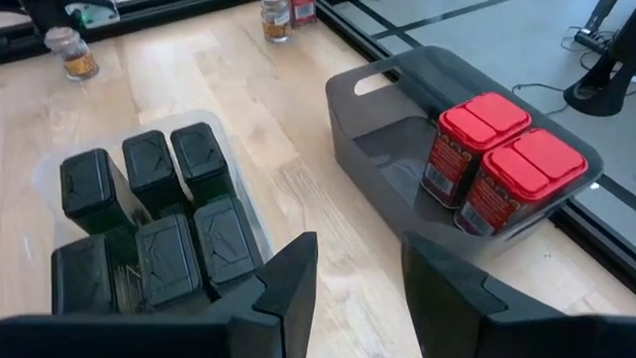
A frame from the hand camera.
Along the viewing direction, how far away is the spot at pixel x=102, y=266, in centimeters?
19.6 cm
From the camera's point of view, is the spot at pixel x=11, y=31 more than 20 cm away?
yes
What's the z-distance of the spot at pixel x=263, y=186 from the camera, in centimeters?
34.1 cm
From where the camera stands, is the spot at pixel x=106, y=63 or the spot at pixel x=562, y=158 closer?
the spot at pixel x=562, y=158
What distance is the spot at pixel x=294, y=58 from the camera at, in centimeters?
48.6 cm
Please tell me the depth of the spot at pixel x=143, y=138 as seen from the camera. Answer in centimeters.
26.3 cm
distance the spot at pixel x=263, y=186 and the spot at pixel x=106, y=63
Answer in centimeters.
33.7 cm
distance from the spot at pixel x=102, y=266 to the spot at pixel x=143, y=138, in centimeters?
10.5 cm
